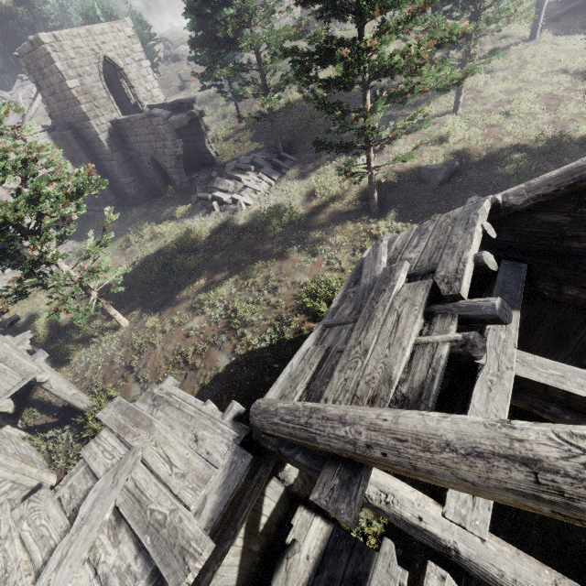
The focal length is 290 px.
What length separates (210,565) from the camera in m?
3.46

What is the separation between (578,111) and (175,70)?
61.4 meters

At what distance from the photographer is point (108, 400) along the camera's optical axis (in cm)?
1062

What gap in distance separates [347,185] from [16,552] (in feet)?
49.2

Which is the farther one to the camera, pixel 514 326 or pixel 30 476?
pixel 30 476

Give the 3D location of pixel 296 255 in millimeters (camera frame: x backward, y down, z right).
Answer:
(-12227, -1586, 134)

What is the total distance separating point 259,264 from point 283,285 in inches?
72.5

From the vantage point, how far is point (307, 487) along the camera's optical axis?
569 centimetres

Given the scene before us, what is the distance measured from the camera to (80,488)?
14.3 ft

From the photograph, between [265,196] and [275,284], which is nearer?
[275,284]

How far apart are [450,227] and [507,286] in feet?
4.34

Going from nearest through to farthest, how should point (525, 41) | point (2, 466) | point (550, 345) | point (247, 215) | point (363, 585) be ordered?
point (363, 585)
point (550, 345)
point (2, 466)
point (247, 215)
point (525, 41)

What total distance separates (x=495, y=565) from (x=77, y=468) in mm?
5671

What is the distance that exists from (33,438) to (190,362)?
6.49m

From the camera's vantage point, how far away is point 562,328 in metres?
5.86

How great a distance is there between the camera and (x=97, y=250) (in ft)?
35.7

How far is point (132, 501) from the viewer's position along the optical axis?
3768mm

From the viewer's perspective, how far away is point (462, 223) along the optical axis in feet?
15.2

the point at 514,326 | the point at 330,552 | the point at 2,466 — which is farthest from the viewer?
the point at 2,466

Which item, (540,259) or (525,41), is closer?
(540,259)

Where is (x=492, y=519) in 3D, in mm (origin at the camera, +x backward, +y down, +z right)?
(-6039, 4671, 4105)

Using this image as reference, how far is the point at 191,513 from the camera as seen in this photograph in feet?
11.4

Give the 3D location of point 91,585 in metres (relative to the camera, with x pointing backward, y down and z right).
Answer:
(-3.25, 3.24, -2.24)
